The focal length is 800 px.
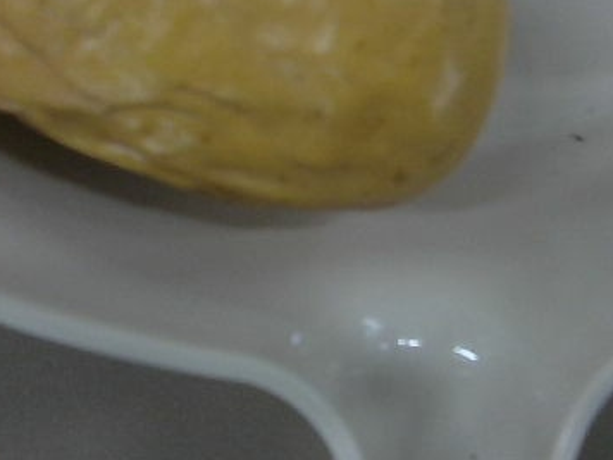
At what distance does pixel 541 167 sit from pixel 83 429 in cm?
10.7

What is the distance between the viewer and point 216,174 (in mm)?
98

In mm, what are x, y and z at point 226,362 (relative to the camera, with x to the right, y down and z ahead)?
(-9, 16, 96)

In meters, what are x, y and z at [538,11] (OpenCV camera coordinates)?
(0.043, -0.041, 0.145)

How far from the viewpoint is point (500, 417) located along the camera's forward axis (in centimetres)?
11.0

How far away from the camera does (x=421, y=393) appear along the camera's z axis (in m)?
0.110

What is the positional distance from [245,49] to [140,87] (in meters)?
0.012

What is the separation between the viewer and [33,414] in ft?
0.555

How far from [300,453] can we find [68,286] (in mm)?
99

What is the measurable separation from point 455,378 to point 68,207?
0.185 feet

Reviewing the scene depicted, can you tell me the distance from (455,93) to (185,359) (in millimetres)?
46

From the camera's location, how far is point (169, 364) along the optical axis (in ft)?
0.306

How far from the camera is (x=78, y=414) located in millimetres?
170

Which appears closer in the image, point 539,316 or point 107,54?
point 107,54

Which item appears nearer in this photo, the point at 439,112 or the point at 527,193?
the point at 439,112

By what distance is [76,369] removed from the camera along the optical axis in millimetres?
167

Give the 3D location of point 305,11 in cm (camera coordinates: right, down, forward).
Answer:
(0.0, -2.5, 9.2)

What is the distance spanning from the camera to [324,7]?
0.092 meters

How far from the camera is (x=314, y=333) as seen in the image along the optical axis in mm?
107
